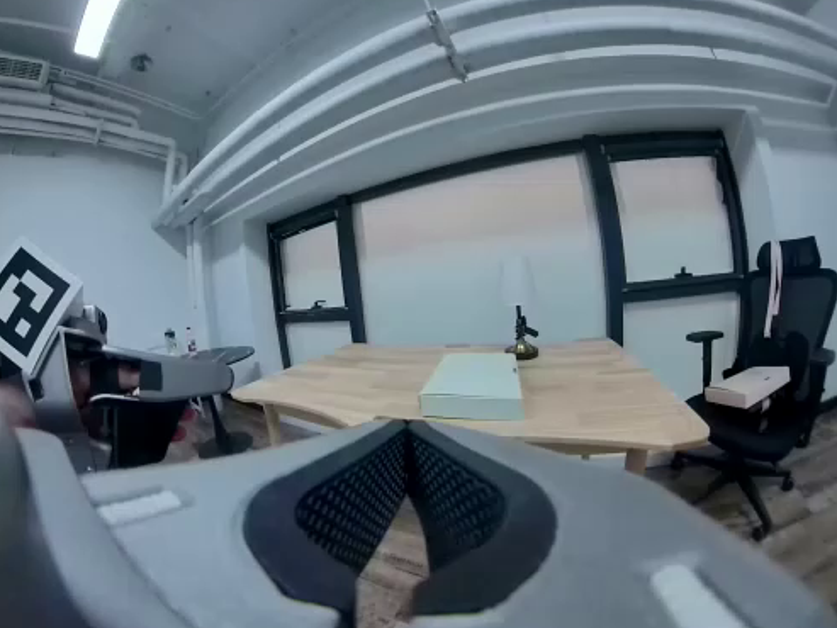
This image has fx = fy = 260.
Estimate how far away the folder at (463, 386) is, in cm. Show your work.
Actual span ≈ 23.2 cm
Endpoints: (425, 386), (520, 386)
Span in pixels = 520 − 425 = 95 px
Depth = focal length × actual span / span in pixels = 260 × 23.2 / 95 = 63.5 cm
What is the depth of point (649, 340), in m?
1.123
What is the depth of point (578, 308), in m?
1.292
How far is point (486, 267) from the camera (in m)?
1.483
